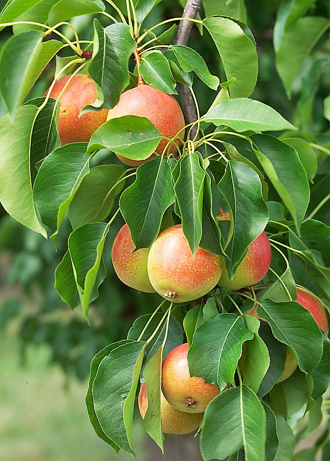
Depth estimate for the red-blushed pear located at (152, 111), please.

67.1 cm

Quick one: depth of the drooping leaf located at (242, 211)?

64.1 cm

Give me the depth of the surface at (329, 233).

73.7 cm

How far from the camera would you say the surface at (51, 204) is?

66.2 cm

camera to the surface at (217, 319) distance pls

65.2 cm

